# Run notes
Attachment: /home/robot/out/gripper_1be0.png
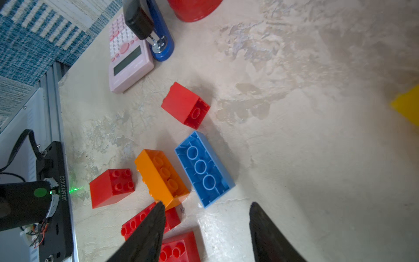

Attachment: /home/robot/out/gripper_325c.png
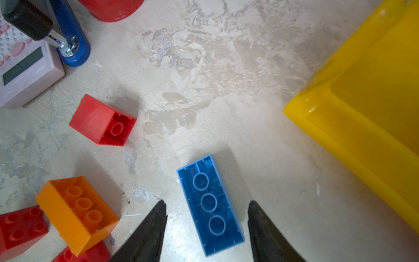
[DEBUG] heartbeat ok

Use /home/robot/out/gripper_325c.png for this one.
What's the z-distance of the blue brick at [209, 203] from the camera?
0.124 metres

